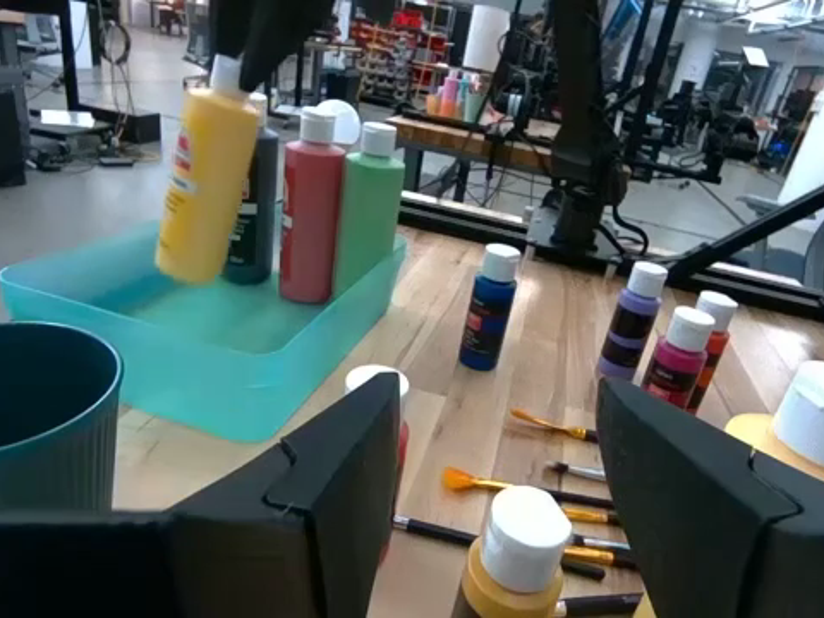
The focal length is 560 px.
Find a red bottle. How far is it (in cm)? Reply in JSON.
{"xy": [313, 198], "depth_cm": 46.8}
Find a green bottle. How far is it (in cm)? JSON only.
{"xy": [371, 198], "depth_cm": 46.1}
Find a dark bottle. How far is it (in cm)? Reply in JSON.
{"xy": [256, 205], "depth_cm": 49.3}
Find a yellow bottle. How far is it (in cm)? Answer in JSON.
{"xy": [210, 163], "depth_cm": 37.8}
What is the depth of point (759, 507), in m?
0.060
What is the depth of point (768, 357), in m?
0.594
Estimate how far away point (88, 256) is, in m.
0.407
